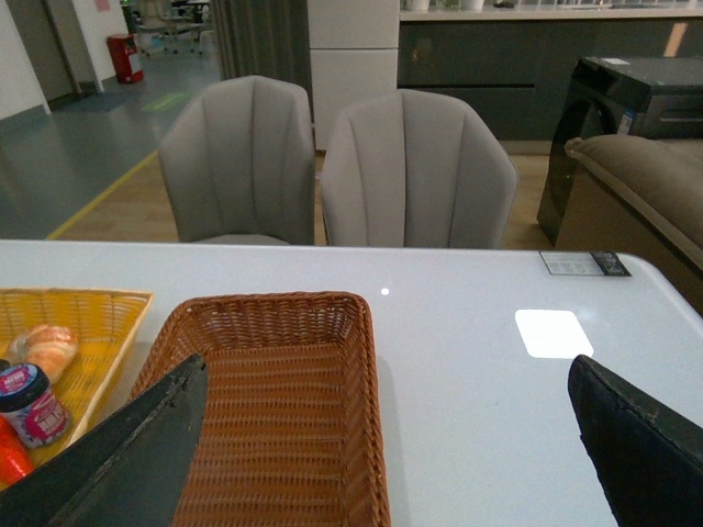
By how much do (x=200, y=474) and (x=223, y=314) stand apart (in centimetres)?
20.0

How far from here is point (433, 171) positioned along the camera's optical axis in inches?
41.75

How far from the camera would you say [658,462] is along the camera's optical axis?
7.4 centimetres

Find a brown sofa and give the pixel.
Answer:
(648, 181)

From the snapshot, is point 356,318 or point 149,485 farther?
point 356,318

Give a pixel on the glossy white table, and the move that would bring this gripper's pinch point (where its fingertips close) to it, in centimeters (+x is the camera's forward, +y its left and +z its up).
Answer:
(472, 331), offset (51.8, -16.3, -6.6)

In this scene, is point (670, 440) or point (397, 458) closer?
point (670, 440)

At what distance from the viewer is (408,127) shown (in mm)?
1029

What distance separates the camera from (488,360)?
0.570 metres

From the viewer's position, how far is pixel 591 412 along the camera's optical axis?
9.0cm

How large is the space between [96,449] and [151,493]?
15 millimetres

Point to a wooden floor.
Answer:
(144, 215)

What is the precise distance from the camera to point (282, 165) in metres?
1.191

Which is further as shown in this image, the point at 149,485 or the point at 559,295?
the point at 559,295

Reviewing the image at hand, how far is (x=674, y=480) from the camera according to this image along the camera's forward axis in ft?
0.231

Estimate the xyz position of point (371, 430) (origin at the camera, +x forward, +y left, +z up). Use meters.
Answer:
(0.398, -0.018, -0.148)

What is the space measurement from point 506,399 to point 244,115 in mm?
1003

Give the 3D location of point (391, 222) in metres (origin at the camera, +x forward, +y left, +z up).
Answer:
(1.124, -0.101, 0.119)

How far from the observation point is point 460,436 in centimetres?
47.1

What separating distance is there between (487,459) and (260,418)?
24.3 cm
